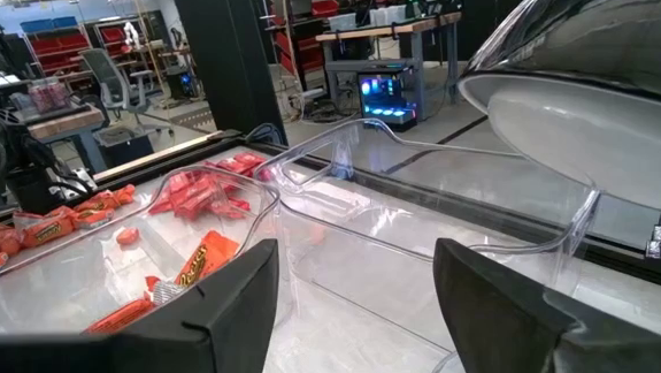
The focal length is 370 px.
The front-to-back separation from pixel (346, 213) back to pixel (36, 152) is 5 in.
